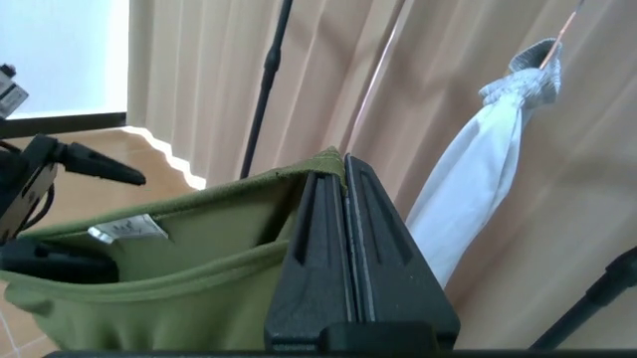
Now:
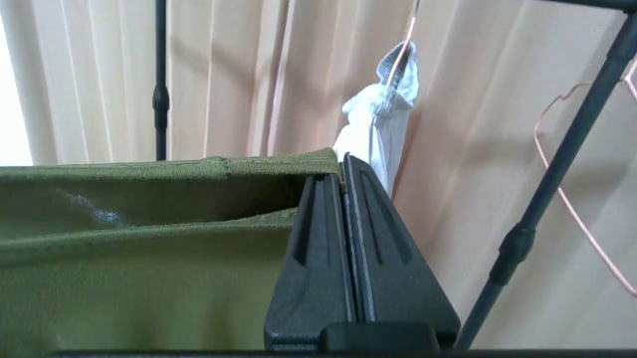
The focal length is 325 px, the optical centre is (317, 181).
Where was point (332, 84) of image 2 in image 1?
[435, 75]
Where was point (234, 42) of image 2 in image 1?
[343, 18]
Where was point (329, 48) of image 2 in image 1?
[442, 37]
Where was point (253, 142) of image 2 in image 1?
[338, 119]
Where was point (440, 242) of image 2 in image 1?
[512, 254]
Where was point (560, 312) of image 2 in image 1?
out of view
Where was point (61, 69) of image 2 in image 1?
[169, 21]
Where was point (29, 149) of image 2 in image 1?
[124, 91]
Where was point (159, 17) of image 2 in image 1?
out of view
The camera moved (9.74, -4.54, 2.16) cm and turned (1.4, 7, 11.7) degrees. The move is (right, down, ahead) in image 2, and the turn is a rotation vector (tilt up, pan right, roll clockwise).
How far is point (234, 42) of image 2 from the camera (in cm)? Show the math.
In image 1: (343, 18)
Lens distortion: small
Without the rotation = (343, 18) rotated by (-1.4, -7, -11.7) degrees = (271, 29)
Disparity in x = 271 − 234 = 37 px
Pixels from centre = 271 − 317 = -46 px
Depth = (focal length × move right − pixels from centre × move ahead) / disparity = (325 × 9.74 − (-46) × 2.16) / 37 = (3165.5 − (-99.36)) / 37 = 3264.86 / 37 = 88.2 cm
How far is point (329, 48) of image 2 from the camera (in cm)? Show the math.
In image 1: (442, 37)
Lens distortion: small
Without the rotation = (442, 37) rotated by (-1.4, -7, -11.7) degrees = (368, 33)
Disparity in x = 368 − 329 = 39 px
Pixels from centre = 368 − 317 = 51 px
Depth = (focal length × move right − pixels from centre × move ahead) / disparity = (325 × 9.74 − 51 × 2.16) / 39 = (3165.5 − 110.16) / 39 = 3055.34 / 39 = 78.3 cm
